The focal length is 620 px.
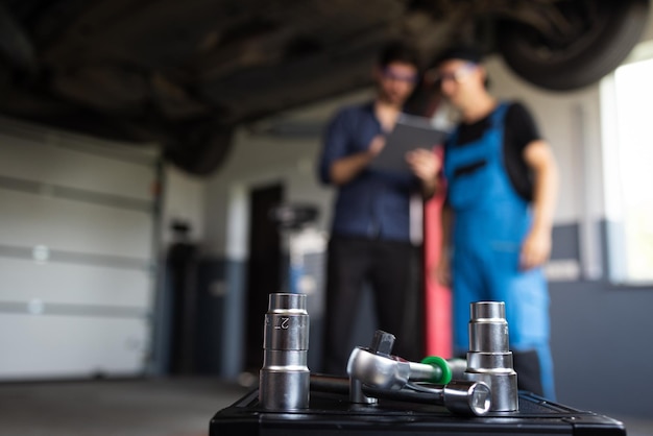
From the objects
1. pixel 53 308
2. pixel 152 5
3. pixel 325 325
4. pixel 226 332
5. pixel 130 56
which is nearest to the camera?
pixel 325 325

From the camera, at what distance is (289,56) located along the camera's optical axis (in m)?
3.37

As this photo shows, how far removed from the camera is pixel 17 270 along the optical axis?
5.14m

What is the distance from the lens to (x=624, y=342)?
317 centimetres

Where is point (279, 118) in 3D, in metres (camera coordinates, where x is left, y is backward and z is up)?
(0.40, -5.22, 0.85)

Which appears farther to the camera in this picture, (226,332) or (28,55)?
(226,332)

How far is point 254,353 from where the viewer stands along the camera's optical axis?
20.1 ft

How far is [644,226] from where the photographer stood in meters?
3.28

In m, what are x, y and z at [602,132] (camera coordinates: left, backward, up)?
(-1.54, -3.43, 0.47)

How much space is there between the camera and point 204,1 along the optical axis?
286cm

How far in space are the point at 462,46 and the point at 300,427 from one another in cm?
153

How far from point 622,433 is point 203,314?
249 inches

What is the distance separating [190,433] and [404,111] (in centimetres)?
149

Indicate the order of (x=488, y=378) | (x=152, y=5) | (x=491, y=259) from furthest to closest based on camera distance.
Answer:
1. (x=152, y=5)
2. (x=491, y=259)
3. (x=488, y=378)

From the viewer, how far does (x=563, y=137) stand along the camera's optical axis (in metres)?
3.60

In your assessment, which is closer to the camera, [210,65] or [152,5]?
[152,5]

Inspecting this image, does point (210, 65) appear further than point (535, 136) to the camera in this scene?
Yes

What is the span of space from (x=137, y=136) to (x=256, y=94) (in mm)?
1305

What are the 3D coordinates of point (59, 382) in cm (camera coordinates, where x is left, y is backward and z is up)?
(214, -495, -132)

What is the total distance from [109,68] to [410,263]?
2499 mm

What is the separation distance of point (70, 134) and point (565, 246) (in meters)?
4.35

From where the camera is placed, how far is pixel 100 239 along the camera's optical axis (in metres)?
5.75

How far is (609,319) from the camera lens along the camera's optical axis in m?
3.26
